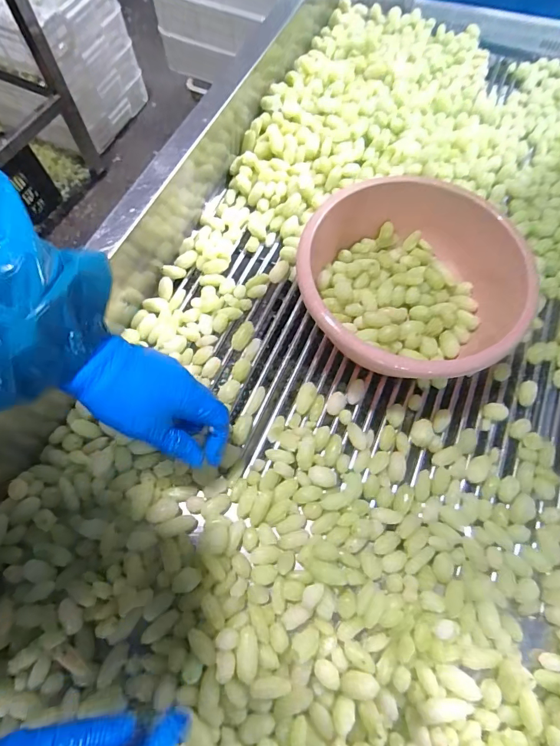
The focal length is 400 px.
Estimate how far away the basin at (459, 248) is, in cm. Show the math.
Edges: (295, 278), (538, 278)
True span: about 26.3 cm
Apparent span = 538 - 295 = 243 px
Distance from the camera = focal length * true span / apparent span = 400 * 26.3 / 243 = 43.3 cm
